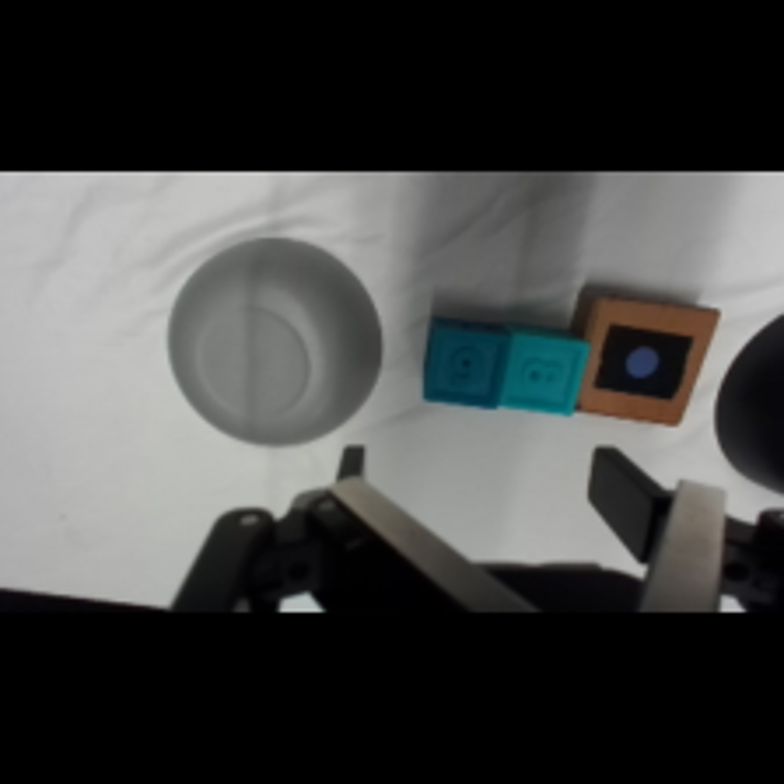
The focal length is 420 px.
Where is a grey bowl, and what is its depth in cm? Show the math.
Pixel: (274, 341)
Opposite edges: (200, 268), (348, 417)
Size in pixels = √((348 − 200)² + (417 − 268)²) = 210 px
True size ≈ 15.8 cm
Depth = focal length × true size / size in pixels = 420 × 15.8 / 210 = 31.6 cm
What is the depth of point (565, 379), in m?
0.316
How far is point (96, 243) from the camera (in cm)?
35.0
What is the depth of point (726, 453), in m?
0.374
